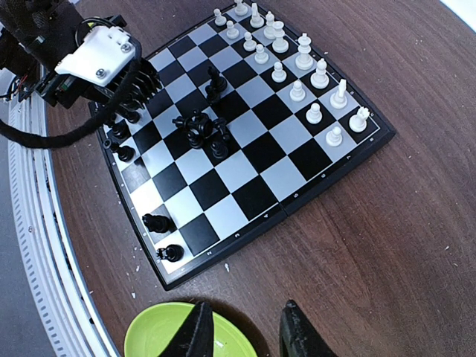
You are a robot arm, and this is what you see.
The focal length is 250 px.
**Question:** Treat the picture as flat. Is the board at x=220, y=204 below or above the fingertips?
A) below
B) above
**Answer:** B

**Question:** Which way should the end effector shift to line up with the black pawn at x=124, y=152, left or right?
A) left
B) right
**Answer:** A

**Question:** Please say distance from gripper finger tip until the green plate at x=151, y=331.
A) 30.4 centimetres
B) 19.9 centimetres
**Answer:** B

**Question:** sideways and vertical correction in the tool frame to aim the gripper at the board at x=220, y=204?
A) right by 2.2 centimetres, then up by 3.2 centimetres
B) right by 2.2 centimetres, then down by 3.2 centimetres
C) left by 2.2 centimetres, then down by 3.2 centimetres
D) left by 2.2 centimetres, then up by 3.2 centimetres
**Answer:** C

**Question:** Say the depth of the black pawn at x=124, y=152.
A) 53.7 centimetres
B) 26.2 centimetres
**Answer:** B

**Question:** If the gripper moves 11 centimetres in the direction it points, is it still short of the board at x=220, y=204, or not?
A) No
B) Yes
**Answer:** B

